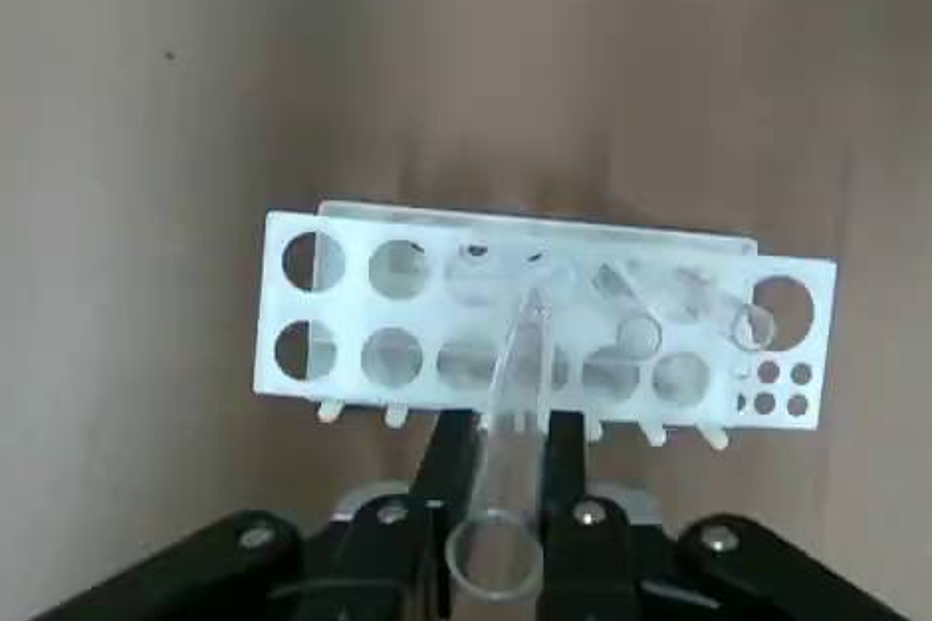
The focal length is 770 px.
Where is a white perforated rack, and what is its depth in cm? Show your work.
Location: (407, 310)
Edge pixels: (261, 304), (826, 354)
Size in pixels = √((826 − 261)² + (354 − 304)²) = 567 px
Real size ≈ 22.1 cm
Depth = focal length × real size / size in pixels = 770 × 22.1 / 567 = 30.0 cm
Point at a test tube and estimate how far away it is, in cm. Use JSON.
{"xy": [492, 548], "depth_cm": 11.9}
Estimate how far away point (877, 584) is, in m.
0.418
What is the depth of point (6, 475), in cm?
37.3
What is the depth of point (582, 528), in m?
0.106
